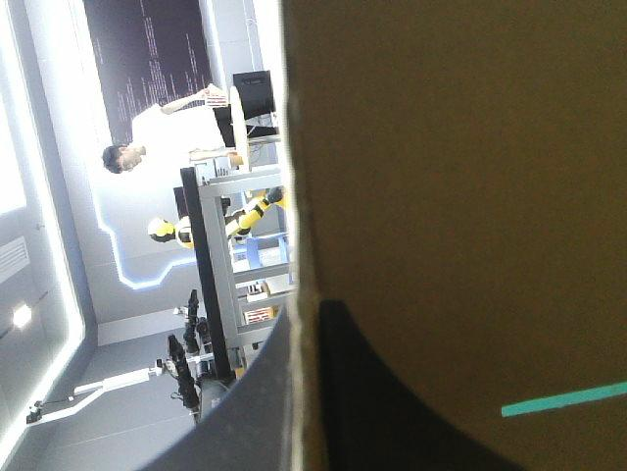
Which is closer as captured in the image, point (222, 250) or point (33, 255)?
point (222, 250)

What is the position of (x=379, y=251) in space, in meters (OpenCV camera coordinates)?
(0.019, 0.011, 0.128)

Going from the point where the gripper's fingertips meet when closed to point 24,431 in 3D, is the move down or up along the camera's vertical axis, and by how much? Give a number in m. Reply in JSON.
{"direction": "down", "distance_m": 1.451}

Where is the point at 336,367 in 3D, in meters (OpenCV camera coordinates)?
(0.005, 0.028, 0.086)

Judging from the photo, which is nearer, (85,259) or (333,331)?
(333,331)

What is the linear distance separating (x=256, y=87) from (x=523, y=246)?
3461mm

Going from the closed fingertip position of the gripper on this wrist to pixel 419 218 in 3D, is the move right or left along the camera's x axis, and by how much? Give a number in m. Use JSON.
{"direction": "right", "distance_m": 0.027}

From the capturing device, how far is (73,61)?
13.347ft

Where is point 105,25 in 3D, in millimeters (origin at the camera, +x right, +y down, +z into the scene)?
(-1638, -1494, 3926)

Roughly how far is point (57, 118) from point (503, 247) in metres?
4.65

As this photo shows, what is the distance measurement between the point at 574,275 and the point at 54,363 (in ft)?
14.77

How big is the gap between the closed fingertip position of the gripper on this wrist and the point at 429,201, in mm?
46

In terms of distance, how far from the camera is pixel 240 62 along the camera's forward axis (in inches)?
162.18

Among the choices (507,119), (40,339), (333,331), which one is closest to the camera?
(333,331)

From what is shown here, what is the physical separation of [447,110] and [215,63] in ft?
13.86

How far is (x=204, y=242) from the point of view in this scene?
1.54 meters

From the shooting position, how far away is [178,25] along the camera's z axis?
3.97m

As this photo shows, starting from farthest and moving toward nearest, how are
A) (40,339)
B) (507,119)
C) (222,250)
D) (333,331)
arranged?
(40,339) > (222,250) > (507,119) > (333,331)

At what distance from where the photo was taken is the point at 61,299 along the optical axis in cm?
407.9

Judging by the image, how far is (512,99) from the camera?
0.410 ft

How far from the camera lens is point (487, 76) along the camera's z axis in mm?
125

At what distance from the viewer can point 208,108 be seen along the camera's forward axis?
10.814 feet

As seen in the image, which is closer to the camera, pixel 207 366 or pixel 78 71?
pixel 207 366

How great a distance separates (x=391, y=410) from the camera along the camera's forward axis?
0.07m

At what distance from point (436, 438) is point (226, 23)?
14.334 feet

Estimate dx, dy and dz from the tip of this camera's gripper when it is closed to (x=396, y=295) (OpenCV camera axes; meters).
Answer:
(0.022, -0.009, 0.009)

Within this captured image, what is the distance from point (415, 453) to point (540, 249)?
0.08 metres
